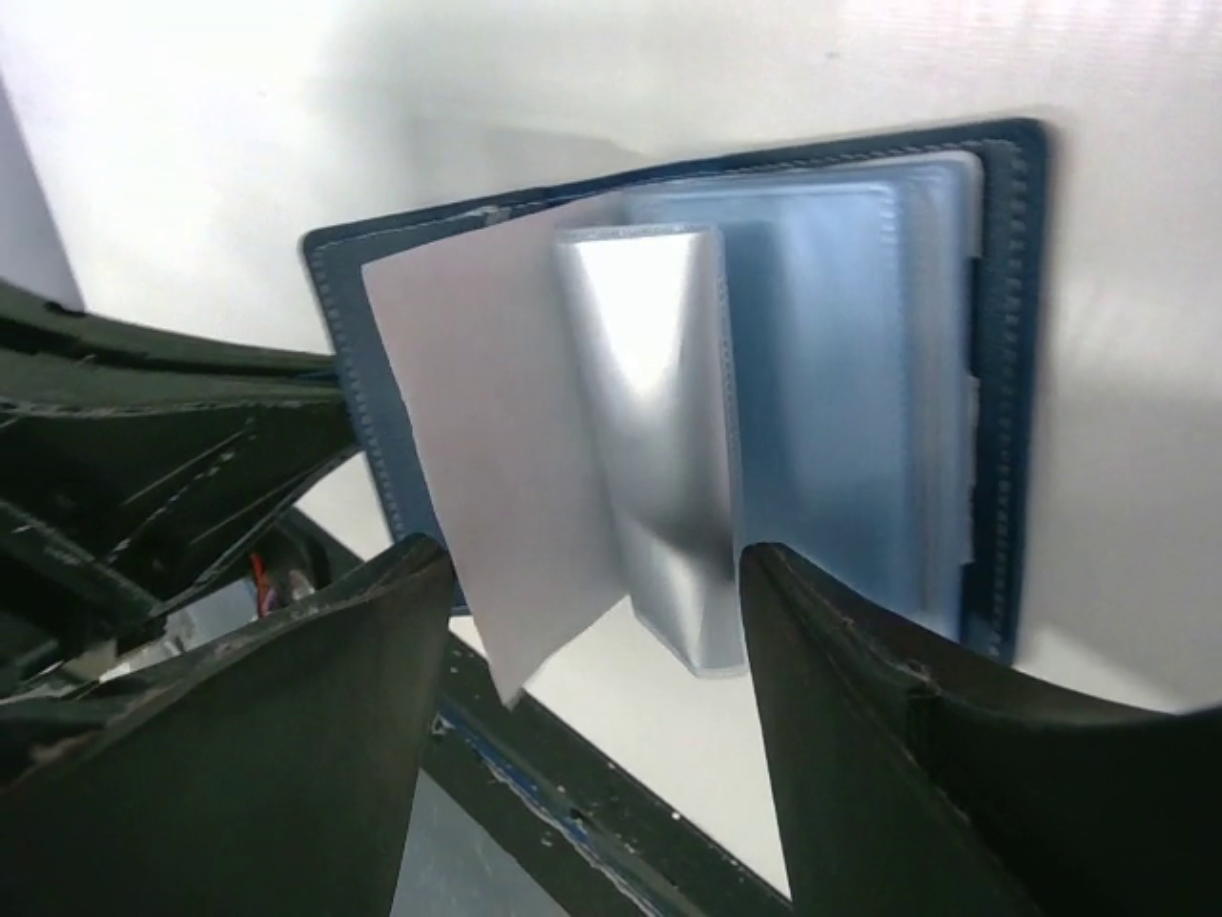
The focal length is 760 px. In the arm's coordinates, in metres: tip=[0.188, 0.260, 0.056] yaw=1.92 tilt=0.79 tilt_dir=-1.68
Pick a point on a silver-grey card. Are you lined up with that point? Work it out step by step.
Silver-grey card: pixel (659, 440)
Where the gripper would land if lowered straight down: (632, 528)
Error right in the image ≈ 0.006 m
Error up in the image ≈ 0.023 m
Image right, in the arm's axes = (cos(yaw), sin(yaw)) = (cos(1.92), sin(1.92)) = (-0.342, 0.940)
Image up, in the arm's axes = (-sin(yaw), cos(yaw)) = (-0.940, -0.342)
Move = error right × image right + error up × image up = 0.006 × (-0.342, 0.940) + 0.023 × (-0.940, -0.342) = (-0.024, -0.002) m
New position = tip + move = (0.188, 0.260) + (-0.024, -0.002) = (0.164, 0.258) m
Distance to move = √((-0.024)² + (-0.002)²) = 0.024 m
Lined up (within 0.02 m)? 0.024 ≥ 0.02, so no
